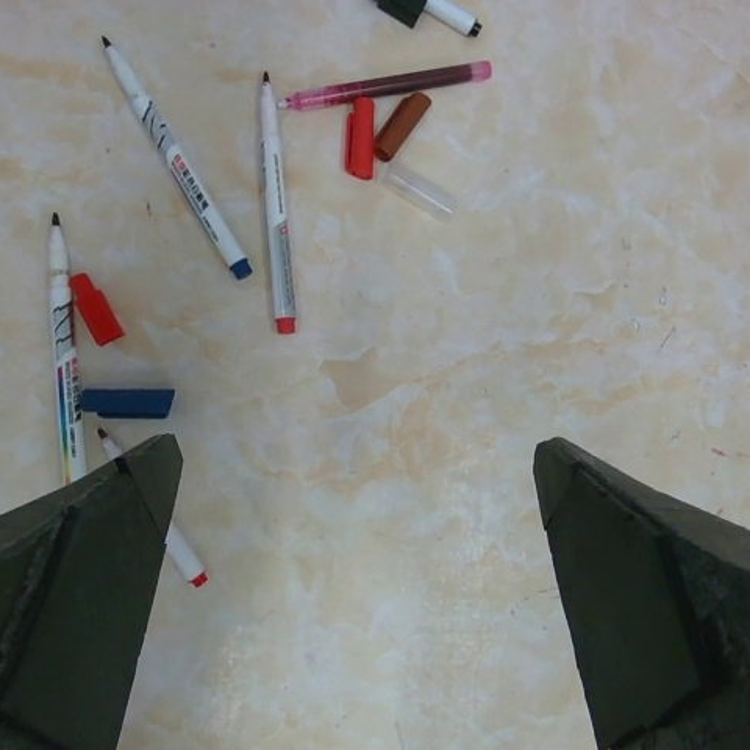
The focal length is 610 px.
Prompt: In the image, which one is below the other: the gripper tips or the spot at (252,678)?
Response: In the image, the spot at (252,678) is below the gripper tips.

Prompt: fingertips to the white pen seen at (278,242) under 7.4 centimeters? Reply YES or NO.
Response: NO

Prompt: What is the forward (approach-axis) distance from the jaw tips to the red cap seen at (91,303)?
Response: Around 125 millimeters forward.

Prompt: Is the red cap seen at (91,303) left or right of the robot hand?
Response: Left, as far as I can tell.

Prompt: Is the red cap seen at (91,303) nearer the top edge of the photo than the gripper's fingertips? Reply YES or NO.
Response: YES.

